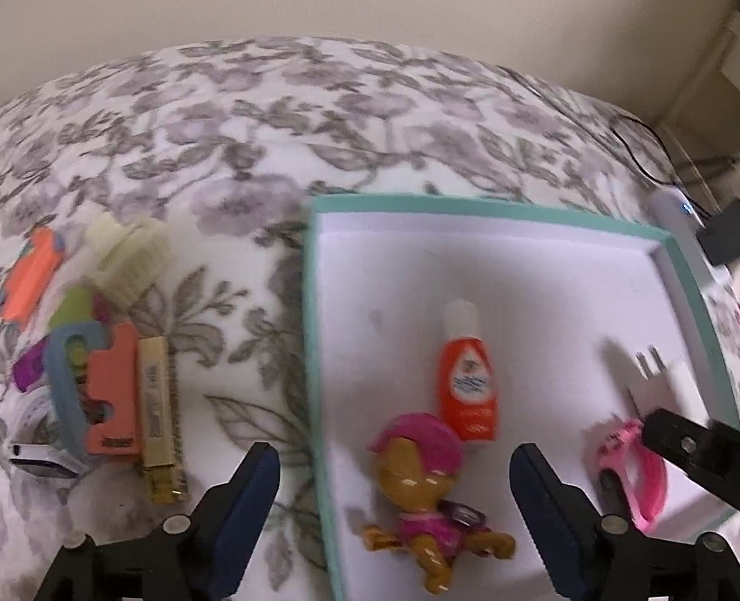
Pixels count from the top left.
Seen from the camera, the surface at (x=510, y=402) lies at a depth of 8 in.
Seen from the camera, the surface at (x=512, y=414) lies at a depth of 7 in.
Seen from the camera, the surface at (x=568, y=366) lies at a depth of 8 in.
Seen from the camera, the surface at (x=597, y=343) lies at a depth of 9 in.
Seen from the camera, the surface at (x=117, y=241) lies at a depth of 8 in.
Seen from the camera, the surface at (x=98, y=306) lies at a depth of 7 in.
